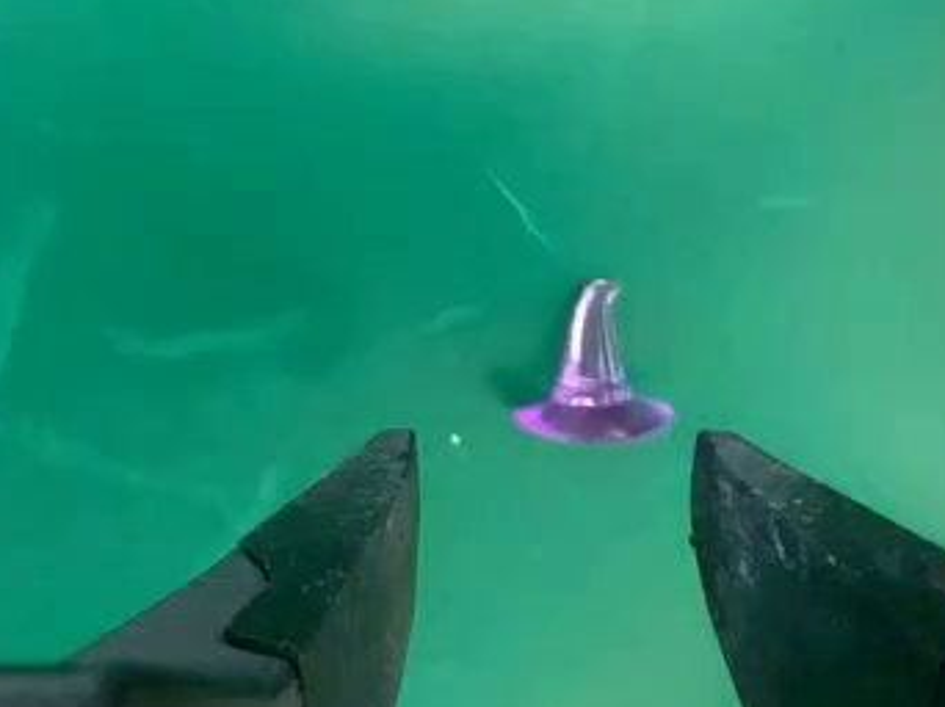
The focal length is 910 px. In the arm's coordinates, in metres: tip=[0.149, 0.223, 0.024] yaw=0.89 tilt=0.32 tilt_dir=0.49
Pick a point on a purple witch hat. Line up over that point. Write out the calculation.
Purple witch hat: pixel (587, 376)
Going straight down, the gripper lands at: (510, 372)
Gap right in the image ≈ 0.012 m
Gap up in the image ≈ -0.002 m
Image right, in the arm's axes = (cos(yaw), sin(yaw)) = (cos(0.89), sin(0.89)) = (0.629, 0.777)
Image up, in the arm's axes = (-sin(yaw), cos(yaw)) = (-0.777, 0.629)
Move = gap right × image right + gap up × image up = 0.012 × (0.629, 0.777) + (-0.002) × (-0.777, 0.629) = (0.009, 0.008) m
Goal = tip + move = (0.149, 0.223) + (0.009, 0.008) = (0.158, 0.231) m
Distance to move = √(0.009² + 0.008²) = 0.012 m
Lined up before moving (within 0.02 m)? 0.012 < 0.02, so yes
